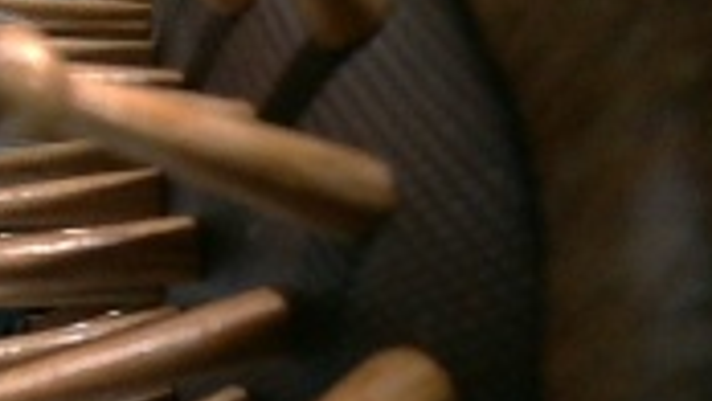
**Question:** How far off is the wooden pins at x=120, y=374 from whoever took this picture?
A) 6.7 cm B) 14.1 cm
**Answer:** A

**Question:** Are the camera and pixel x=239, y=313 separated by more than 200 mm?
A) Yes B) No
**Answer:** B

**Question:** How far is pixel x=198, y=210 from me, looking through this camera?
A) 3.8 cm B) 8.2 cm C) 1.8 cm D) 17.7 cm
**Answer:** B

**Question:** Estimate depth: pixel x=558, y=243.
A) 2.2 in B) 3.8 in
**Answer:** A

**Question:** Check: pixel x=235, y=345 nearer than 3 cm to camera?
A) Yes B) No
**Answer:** B

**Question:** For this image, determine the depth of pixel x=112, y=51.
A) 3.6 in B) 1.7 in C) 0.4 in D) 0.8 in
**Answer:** A

